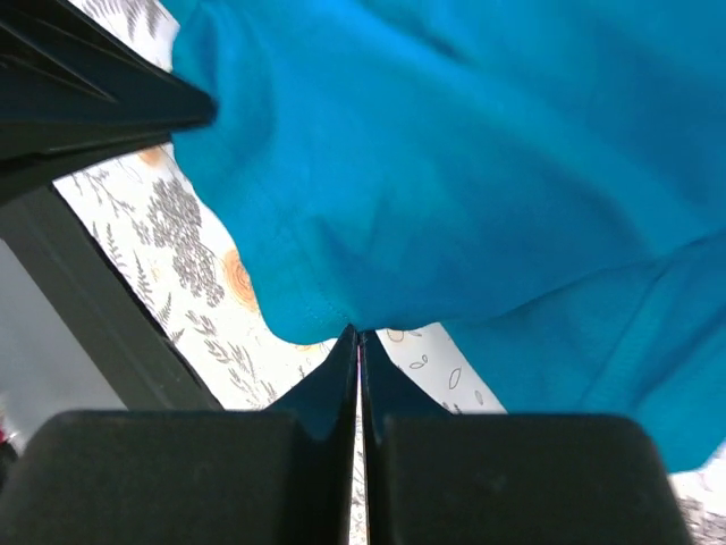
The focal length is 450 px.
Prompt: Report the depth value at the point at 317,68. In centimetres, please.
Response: 17.0 centimetres

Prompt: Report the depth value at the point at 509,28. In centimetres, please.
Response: 13.6 centimetres

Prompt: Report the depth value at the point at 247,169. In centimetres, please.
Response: 19.0 centimetres

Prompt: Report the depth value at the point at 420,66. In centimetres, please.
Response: 14.8 centimetres

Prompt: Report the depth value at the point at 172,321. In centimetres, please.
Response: 32.1 centimetres

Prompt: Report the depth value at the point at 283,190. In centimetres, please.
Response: 18.6 centimetres

